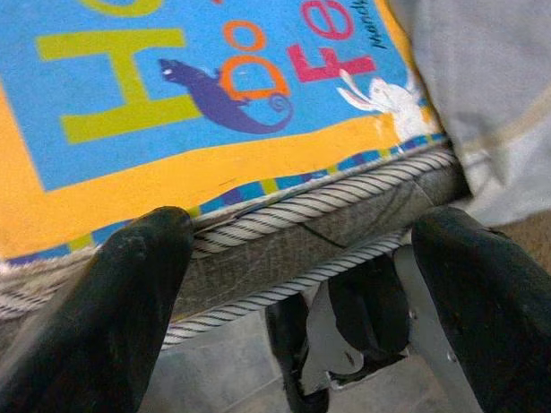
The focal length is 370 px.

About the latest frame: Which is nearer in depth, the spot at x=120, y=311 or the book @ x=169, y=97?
Between the spot at x=120, y=311 and the book @ x=169, y=97, the one more in the foreground is the spot at x=120, y=311.
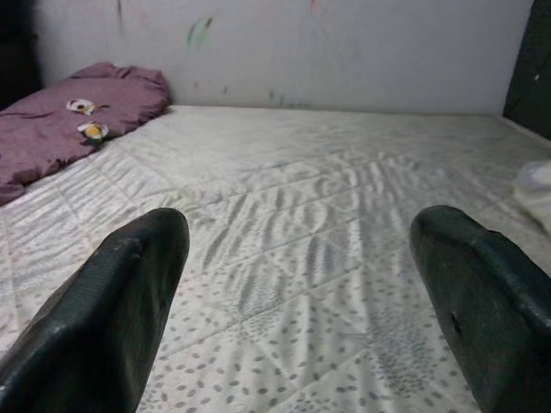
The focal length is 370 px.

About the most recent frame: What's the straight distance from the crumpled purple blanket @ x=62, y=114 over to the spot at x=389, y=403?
From the crumpled purple blanket @ x=62, y=114 to the spot at x=389, y=403 it is 124.6 cm.
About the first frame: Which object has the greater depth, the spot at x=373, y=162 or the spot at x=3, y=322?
Checking the spot at x=373, y=162 against the spot at x=3, y=322, the farther from the camera turns out to be the spot at x=373, y=162.
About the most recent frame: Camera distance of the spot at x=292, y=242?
The range from the camera to the spot at x=292, y=242 is 54.6 cm.
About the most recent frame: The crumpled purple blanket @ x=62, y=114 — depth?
Seen from the camera, the crumpled purple blanket @ x=62, y=114 lies at a depth of 116.6 cm.
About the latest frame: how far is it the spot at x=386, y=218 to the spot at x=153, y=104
The distance of the spot at x=386, y=218 from the spot at x=153, y=104 is about 96.0 cm.
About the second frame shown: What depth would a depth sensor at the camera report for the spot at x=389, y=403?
The distance between the lens and the spot at x=389, y=403 is 31.2 cm.
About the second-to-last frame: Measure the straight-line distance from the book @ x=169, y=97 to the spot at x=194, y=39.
Going straight from the book @ x=169, y=97 to the spot at x=194, y=39 covers 2.3 cm.
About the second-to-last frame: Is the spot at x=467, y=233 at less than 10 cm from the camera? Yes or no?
Yes
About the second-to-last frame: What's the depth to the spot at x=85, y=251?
Seen from the camera, the spot at x=85, y=251 lies at a depth of 9.7 cm.
